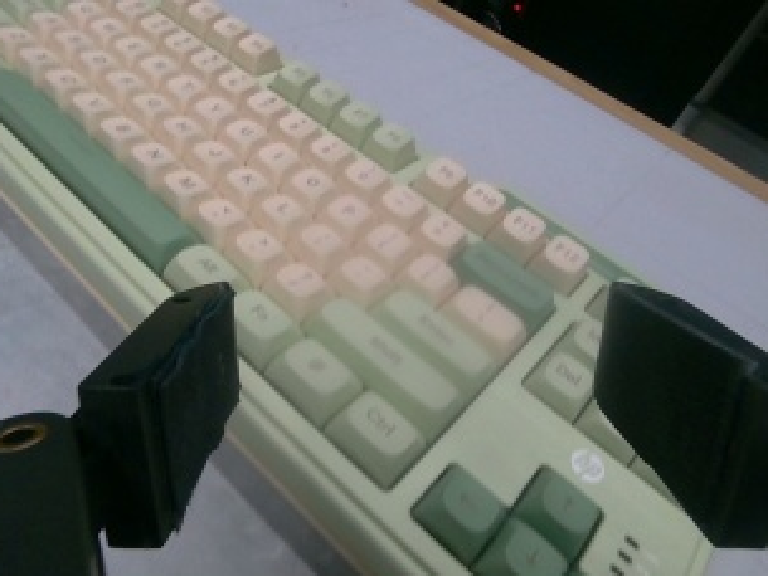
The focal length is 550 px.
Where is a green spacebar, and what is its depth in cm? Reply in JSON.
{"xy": [109, 189], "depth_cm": 17.8}
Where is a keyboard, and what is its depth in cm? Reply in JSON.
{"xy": [195, 164], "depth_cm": 19.9}
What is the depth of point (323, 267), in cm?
17.8
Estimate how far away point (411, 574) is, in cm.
12.7
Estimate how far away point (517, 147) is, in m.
0.333
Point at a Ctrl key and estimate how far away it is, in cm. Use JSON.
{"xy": [373, 433], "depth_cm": 14.0}
